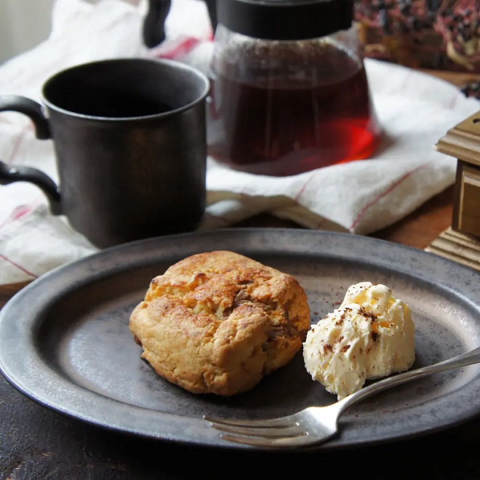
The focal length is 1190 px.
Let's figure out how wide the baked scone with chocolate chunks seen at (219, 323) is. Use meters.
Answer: Around 0.076 meters across.
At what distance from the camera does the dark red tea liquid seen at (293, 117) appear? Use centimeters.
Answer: Maybe 64.0 centimeters.
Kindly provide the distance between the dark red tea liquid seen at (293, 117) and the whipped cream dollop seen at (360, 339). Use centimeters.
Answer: Looks like 18.3 centimeters.
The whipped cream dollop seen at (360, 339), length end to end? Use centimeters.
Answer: Best guess, 4.9 centimeters.
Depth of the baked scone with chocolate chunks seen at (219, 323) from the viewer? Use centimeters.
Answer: The baked scone with chocolate chunks seen at (219, 323) sits about 49.8 centimeters away.
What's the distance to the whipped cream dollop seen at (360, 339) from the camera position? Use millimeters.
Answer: Roughly 493 millimeters from the viewpoint.
